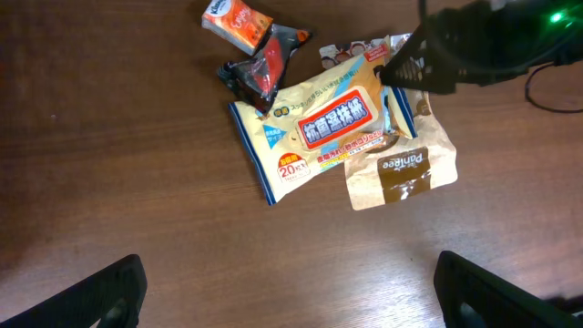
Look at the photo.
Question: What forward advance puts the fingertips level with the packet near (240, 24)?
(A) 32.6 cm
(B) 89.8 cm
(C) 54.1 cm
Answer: A

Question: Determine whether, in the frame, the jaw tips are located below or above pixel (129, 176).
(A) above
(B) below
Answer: B

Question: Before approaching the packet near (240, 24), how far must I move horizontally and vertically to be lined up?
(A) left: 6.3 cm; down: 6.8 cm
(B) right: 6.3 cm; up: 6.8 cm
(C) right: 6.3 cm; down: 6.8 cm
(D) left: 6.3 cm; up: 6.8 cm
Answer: D

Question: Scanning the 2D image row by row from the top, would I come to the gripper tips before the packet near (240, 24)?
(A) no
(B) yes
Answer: A

